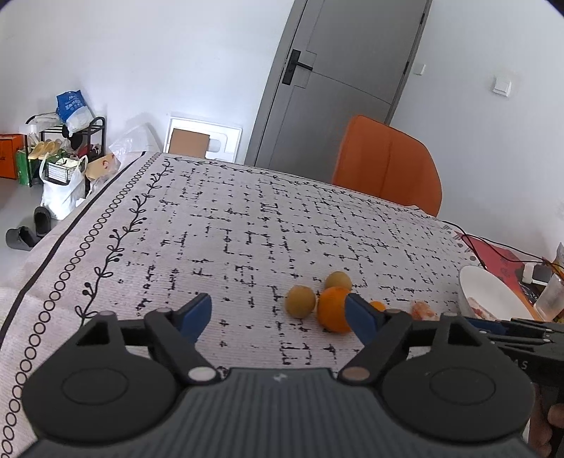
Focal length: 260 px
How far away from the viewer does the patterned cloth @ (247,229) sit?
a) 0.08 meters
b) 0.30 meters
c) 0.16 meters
b) 0.30 meters
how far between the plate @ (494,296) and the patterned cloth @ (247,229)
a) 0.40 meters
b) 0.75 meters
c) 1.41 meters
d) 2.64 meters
a) 0.40 meters
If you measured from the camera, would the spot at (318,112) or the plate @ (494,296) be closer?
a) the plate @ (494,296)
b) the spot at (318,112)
a) the plate @ (494,296)
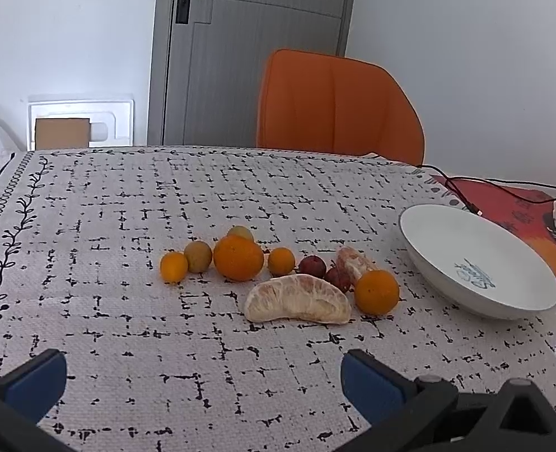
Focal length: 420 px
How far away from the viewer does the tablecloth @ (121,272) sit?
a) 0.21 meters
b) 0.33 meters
b) 0.33 meters
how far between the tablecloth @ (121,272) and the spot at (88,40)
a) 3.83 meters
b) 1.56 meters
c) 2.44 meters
b) 1.56 meters
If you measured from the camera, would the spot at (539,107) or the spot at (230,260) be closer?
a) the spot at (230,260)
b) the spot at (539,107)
a) the spot at (230,260)
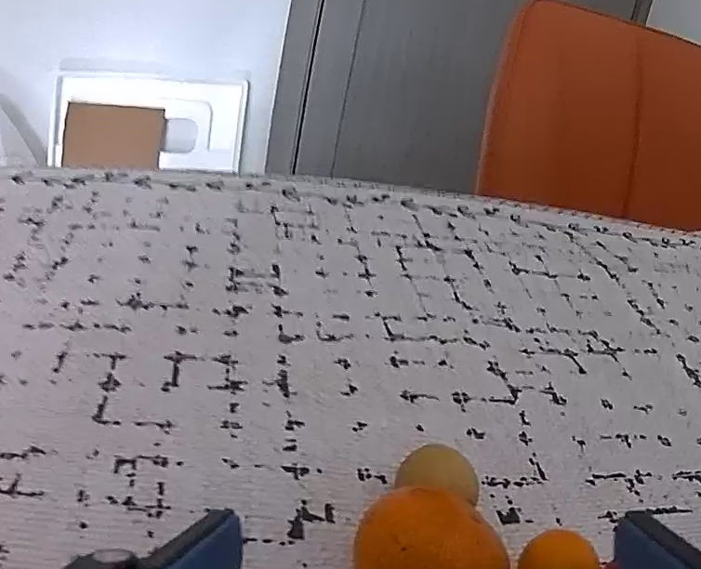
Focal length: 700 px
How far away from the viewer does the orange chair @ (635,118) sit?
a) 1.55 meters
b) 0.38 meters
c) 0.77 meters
c) 0.77 meters
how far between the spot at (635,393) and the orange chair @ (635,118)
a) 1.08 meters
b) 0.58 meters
b) 0.58 meters
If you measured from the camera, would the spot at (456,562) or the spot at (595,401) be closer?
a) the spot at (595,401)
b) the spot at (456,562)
b) the spot at (456,562)
